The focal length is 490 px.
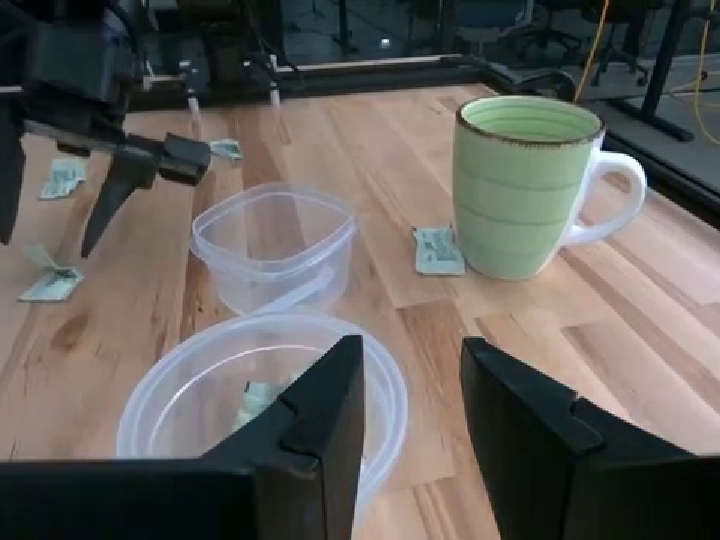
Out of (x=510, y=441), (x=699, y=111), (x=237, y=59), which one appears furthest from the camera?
(x=699, y=111)

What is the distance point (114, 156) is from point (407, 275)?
21.6cm

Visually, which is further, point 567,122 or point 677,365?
point 567,122

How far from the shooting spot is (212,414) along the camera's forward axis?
0.715ft

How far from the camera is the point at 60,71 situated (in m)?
0.28

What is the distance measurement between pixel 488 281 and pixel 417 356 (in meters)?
0.09

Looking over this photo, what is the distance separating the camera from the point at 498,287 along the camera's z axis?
322 mm

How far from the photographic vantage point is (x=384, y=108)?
2.071 feet

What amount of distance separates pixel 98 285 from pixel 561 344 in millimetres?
302

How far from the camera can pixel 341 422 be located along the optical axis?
7.1cm

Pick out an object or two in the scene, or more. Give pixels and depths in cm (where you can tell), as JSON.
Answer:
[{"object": "round clear tub", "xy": [171, 428]}, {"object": "green cup", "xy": [521, 195], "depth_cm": 27.8}]

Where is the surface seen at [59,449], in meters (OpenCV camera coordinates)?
(-0.141, 0.084, 0.229)

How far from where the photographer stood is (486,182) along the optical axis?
28.4 cm

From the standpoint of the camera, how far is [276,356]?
0.22 m

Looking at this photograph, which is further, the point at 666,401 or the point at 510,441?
the point at 666,401

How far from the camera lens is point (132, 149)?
0.34m

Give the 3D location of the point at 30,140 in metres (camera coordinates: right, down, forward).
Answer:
(-0.374, -0.147, 0.557)

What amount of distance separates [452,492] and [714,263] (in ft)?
0.90
